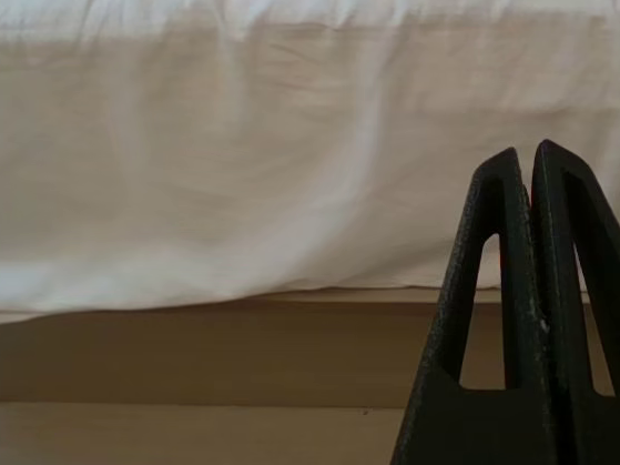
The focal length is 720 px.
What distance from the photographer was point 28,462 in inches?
36.22

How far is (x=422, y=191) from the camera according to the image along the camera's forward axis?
0.48 meters

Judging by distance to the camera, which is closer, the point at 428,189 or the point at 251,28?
the point at 251,28

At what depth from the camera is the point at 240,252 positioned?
1.810 ft

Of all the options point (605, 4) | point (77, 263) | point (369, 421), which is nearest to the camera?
point (605, 4)

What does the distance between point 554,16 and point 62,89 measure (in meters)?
0.31

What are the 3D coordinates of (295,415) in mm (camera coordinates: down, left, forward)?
(215, 12, 884)

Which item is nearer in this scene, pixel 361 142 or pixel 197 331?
pixel 361 142

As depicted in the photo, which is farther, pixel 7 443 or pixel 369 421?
pixel 7 443

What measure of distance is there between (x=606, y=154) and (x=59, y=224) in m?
0.40

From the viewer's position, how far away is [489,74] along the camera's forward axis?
0.43m

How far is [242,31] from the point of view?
0.45 m

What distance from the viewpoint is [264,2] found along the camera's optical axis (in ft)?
1.46

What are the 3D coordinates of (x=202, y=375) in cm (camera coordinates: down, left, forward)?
(16.1, 11.5, 87.1)

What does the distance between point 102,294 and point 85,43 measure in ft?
0.68

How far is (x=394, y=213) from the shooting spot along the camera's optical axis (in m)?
0.49

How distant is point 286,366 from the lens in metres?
0.83

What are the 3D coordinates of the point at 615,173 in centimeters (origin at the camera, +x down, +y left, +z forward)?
(-3.8, -19.8, 44.5)

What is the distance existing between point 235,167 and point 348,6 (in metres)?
0.14

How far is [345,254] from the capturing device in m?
0.52

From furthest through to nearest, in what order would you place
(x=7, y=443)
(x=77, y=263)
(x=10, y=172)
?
(x=7, y=443) > (x=77, y=263) > (x=10, y=172)

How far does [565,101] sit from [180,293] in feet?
1.04

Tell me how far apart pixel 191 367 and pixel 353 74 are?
506mm
